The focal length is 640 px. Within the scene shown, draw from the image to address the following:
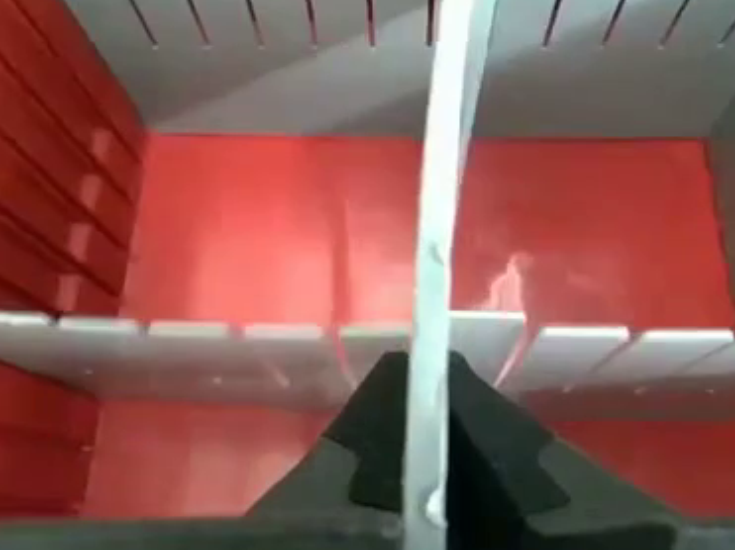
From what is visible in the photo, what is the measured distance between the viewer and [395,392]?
88 mm

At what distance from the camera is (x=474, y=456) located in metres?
0.07

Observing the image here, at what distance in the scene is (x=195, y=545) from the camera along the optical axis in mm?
34

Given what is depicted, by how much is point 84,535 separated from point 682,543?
32 mm

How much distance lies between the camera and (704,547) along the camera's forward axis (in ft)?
0.11

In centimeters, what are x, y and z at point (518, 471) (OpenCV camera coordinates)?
(1.5, 2.0, 6.6)

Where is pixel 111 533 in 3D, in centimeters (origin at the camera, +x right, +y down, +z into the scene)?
(-1.4, 1.4, 3.4)

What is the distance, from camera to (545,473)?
2.58 inches

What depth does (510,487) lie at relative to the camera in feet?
0.21

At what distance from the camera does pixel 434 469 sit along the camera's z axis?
62 millimetres

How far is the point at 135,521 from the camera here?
3.5cm

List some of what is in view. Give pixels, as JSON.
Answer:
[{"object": "red bin", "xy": [369, 254]}]
